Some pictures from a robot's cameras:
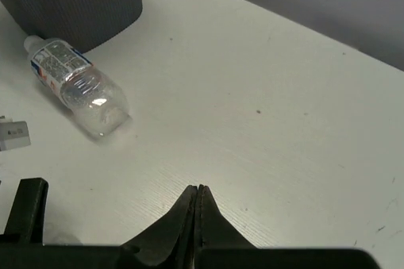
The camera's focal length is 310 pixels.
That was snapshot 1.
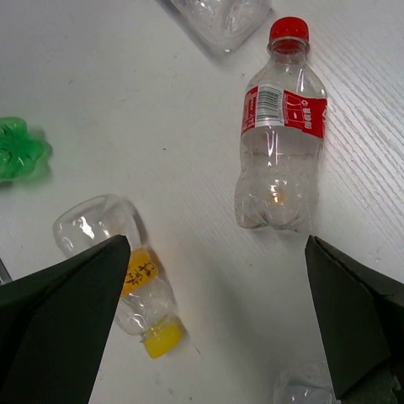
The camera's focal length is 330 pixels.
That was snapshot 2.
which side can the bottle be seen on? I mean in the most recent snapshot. right
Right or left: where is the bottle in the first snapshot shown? left
